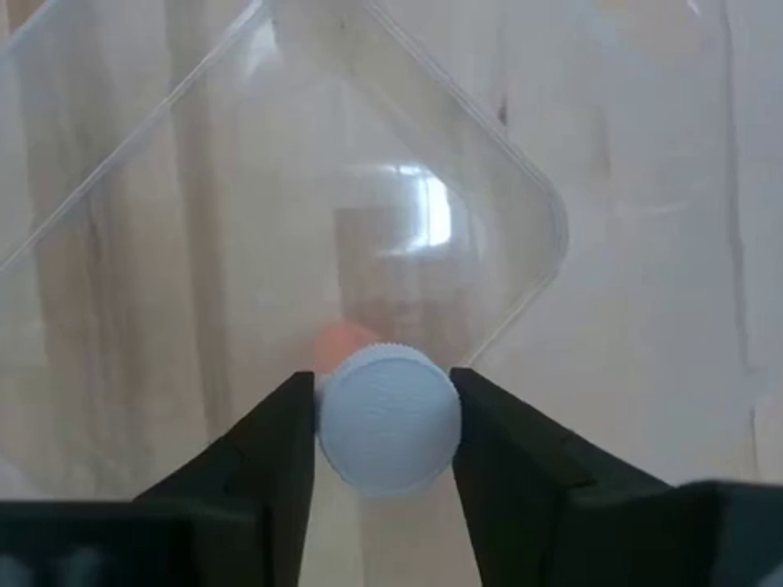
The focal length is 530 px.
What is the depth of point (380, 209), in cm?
16.1
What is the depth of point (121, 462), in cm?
16.0
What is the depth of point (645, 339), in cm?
16.9
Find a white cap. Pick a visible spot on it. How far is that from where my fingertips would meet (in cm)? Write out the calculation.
Where the fingertips would meet: pixel (375, 387), depth: about 10.9 cm
White cap: pixel (389, 419), depth: about 9.4 cm
Forward = object depth - fingertip depth = 9.4 - 10.9 = -1.5 cm
Right of the fingertips: about 0.1 cm
Down from the fingertips: about 0.3 cm
Distance = sqrt(forward^2 + right^2 + down^2) = sqrt((-1.5)^2 + 0.1^2 + 0.3^2) = 1.5 cm
